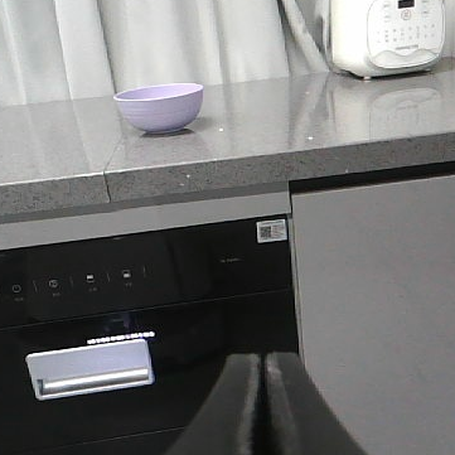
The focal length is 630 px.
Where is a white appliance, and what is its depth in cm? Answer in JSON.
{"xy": [386, 4], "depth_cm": 113.7}
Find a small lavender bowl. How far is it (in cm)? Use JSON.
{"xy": [156, 109], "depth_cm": 88.9}
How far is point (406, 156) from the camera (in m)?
0.80
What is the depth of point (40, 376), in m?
0.88
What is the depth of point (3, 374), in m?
0.88
